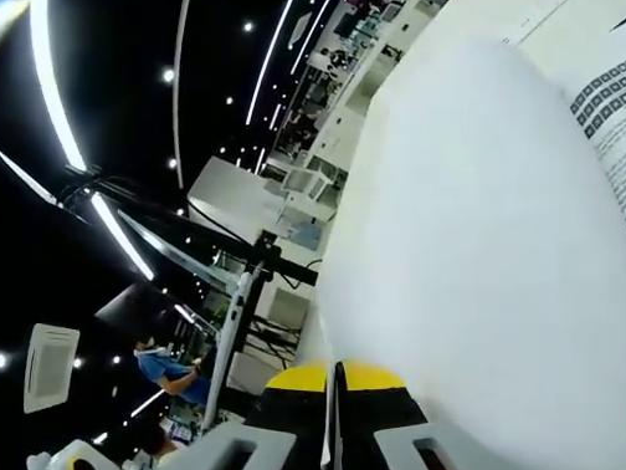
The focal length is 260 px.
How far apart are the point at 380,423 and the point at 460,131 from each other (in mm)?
271

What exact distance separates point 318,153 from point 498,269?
9.150ft

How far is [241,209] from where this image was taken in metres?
4.271

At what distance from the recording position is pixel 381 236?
1.029 ft

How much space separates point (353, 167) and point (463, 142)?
1.458 feet

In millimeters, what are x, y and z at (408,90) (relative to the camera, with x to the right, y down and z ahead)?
(199, -318, 482)

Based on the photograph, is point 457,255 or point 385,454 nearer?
point 385,454

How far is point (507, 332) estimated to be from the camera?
3.85 inches

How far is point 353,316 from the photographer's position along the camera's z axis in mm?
292

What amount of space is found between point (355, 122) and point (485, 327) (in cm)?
248.0

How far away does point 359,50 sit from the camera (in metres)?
4.283

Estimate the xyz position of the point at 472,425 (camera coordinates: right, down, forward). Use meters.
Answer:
(0.077, 0.093, 0.086)

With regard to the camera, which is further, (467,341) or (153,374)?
(153,374)

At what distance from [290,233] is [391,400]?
13.439ft

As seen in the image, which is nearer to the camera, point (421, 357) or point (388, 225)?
point (421, 357)

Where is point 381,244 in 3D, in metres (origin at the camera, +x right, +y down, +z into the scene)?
(0.082, 0.011, 0.304)

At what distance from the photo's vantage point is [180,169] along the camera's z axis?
3870 millimetres

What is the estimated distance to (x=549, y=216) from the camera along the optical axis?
96mm

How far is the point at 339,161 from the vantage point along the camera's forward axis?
8.905 ft

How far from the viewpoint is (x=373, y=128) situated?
0.630 meters

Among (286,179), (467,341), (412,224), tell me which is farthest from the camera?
(286,179)

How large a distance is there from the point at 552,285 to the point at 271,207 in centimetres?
435.0

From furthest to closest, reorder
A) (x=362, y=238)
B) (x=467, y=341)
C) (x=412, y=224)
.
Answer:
(x=362, y=238)
(x=412, y=224)
(x=467, y=341)
